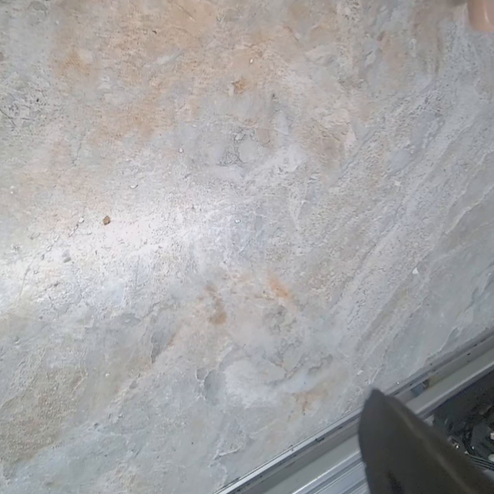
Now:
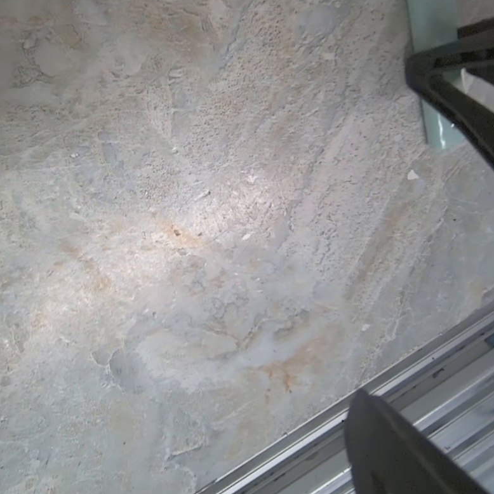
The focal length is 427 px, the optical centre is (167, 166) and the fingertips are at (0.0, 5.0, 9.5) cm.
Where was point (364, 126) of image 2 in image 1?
[401, 233]
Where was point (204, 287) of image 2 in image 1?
[279, 330]
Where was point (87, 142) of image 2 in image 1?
[248, 213]
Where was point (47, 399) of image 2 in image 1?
[155, 403]
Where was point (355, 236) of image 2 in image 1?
[374, 307]
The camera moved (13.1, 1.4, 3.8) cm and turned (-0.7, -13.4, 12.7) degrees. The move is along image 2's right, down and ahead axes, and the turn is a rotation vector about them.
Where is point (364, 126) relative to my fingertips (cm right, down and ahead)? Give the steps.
In image 1: (401, 233)
Lens distortion: small
With the camera's turn undone = (401, 233) rotated by (0.7, 13.4, -12.7) degrees = (563, 164)
Parallax in x = 563 − 364 = 199 px
Pixels from centre = 563 − 167 = 396 px
Depth = (focal length × move right − pixels from centre × move ahead) ÷ parallax = (427 × 13.1 − 396 × 3.8) ÷ 199 = (5593.7 − 1504.8) ÷ 199 = 4088.9 ÷ 199 = 20.5 cm
Right of the camera = (x − centre x) × depth ÷ focal length = (364 − 167) × 20.5 ÷ 427 = 9.5 cm
Down from the camera = (y − centre y) × depth ÷ focal length = (126 − 166) × 20.5 ÷ 427 = -1.9 cm
Offset = (right, down, depth) − fingertips = (9.5, -1.9, 20.5) − (0.0, 5.0, 9.5) = (9.5, -6.9, 11.0) cm
Is that point where the fingertips would close? no
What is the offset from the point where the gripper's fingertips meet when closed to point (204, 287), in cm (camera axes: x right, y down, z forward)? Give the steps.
In image 1: (279, 330)
Lens distortion: small
With the camera's turn undone = (279, 330) rotated by (0.7, 13.4, -12.7) degrees = (431, 298)
Parallax in x = 431 − 204 = 227 px
Pixels from centre = 431 − 167 = 264 px
Depth = (focal length × move right − pixels from centre × move ahead) ÷ parallax = (427 × 13.1 − 264 × 3.8) ÷ 227 = (5593.7 − 1003.2) ÷ 227 = 4590.5 ÷ 227 = 20.2 cm
Right of the camera ≈ 1.7 cm
Down from the camera ≈ 5.4 cm
Offset = (right, down, depth) − fingertips = (1.7, 5.4, 20.2) − (0.0, 5.0, 9.5) = (1.7, 0.4, 10.7) cm
Is that point where the fingertips would close? no
